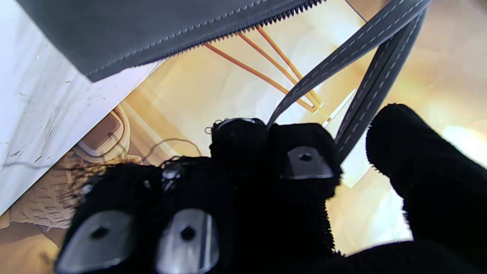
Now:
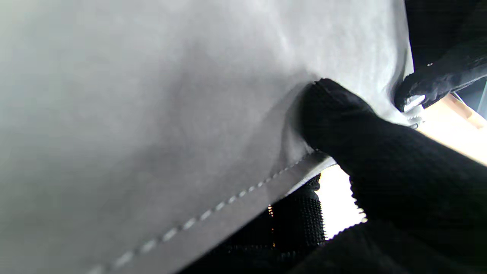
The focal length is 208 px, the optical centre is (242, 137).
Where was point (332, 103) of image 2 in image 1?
moved
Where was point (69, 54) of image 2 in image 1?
out of view
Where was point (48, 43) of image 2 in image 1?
out of view
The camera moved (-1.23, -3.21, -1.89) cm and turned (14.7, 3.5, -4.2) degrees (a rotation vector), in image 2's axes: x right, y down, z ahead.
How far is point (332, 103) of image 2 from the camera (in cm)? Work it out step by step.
Match in image 1: it moved, so can't triangulate
Depth ≈ 7.6 cm
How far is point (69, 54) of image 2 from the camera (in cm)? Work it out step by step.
Match in image 1: out of view, so can't triangulate
Depth ≈ 4.2 cm
